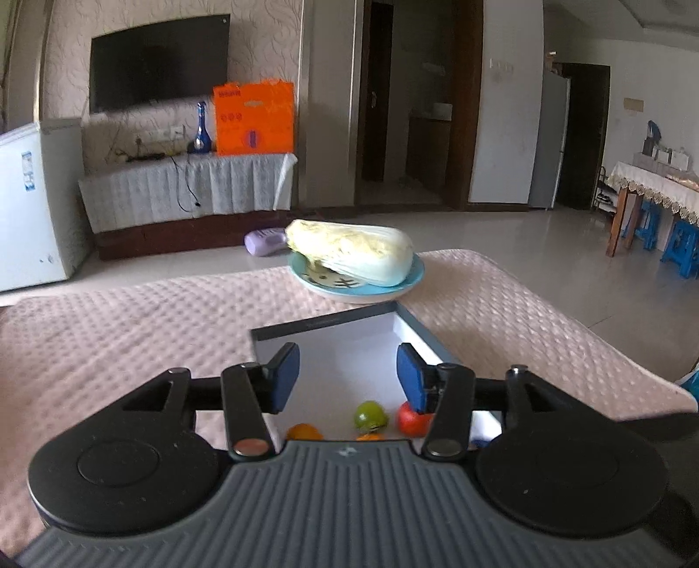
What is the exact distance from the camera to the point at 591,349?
345 mm

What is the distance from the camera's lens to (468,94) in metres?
2.195

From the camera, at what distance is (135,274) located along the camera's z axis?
4.568ft

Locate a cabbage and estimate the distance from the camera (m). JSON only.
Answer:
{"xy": [350, 253], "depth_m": 0.454}

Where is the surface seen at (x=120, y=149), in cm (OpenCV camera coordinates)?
(-144.1, -78.1, 157.3)

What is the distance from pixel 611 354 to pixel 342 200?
2017 mm

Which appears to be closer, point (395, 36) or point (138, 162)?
point (138, 162)

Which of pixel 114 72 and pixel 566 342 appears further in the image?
pixel 114 72

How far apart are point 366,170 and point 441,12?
84.09 inches

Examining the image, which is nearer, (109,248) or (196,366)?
(196,366)

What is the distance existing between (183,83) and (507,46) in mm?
2456

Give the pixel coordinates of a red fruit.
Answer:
(411, 419)

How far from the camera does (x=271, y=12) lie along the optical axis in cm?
149.5

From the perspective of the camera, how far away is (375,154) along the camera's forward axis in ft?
10.784

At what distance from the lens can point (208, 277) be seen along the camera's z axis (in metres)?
0.492

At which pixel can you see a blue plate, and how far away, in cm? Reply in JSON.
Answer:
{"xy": [415, 273], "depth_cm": 47.4}

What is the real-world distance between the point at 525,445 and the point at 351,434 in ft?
0.753

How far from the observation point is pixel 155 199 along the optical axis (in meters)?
1.451

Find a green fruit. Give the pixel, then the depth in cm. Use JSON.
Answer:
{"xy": [370, 415], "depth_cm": 24.8}

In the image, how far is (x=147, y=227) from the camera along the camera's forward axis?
1495 mm

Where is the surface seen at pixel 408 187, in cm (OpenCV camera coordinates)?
(59.4, -86.2, 316.5)
